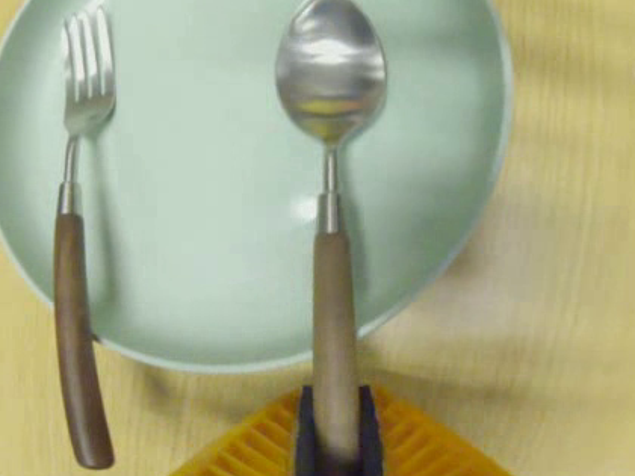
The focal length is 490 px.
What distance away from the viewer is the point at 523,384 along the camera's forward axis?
159mm

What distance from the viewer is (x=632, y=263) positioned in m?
0.154

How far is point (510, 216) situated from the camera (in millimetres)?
161

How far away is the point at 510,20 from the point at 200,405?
211 millimetres

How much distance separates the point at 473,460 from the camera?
0.100 metres

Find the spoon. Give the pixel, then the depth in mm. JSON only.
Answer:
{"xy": [330, 79], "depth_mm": 156}

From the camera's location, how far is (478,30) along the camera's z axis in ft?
0.464

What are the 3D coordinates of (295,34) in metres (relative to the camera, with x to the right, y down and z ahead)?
(-0.009, -0.082, 0.158)

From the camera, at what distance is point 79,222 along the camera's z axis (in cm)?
15.2

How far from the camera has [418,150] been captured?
158mm

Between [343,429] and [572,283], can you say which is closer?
[343,429]

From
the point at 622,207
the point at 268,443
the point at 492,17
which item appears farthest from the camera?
the point at 622,207

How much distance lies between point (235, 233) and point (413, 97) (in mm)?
83

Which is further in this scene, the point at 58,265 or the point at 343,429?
the point at 58,265

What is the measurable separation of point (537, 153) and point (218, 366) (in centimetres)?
13.7

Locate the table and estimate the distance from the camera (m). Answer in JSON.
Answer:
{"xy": [626, 124], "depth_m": 0.155}

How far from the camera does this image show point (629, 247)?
0.505 ft

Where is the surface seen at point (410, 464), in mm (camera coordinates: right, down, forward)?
(20, 62, 102)

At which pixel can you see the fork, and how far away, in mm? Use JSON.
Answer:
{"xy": [85, 79], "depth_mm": 176}

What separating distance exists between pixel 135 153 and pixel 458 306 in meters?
0.136
